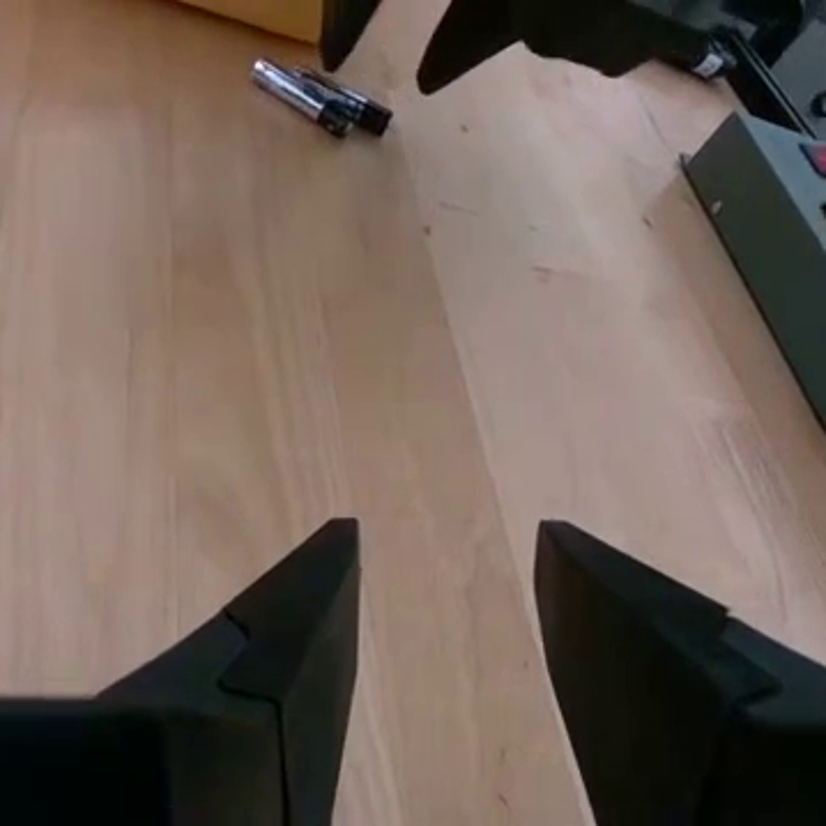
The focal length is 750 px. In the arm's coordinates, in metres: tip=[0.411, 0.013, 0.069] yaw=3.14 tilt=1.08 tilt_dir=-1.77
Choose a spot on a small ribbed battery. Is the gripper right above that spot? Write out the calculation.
Small ribbed battery: at (272, 79)
Going straight down, the gripper lands at: (303, 705)
Error right in the image ≈ -0.035 m
Error up in the image ≈ 0.231 m
Image right, in the arm's axes = (cos(yaw), sin(yaw)) = (cos(3.14), sin(3.14)) = (-1.000, 0.002)
Image up, in the arm's axes = (-sin(yaw), cos(yaw)) = (-0.002, -1.000)
Move = error right * image right + error up * image up = -0.035 * (-1.000, 0.002) + 0.231 * (-0.002, -1.000) = (0.035, -0.231) m
Goal = tip + move = (0.411, 0.013) + (0.035, -0.231) = (0.446, -0.218) m
Distance to move = sqrt(0.035^2 + (-0.231)^2) = 0.234 m
Lined up (within 0.02 m)? 0.234 >= 0.02, so no
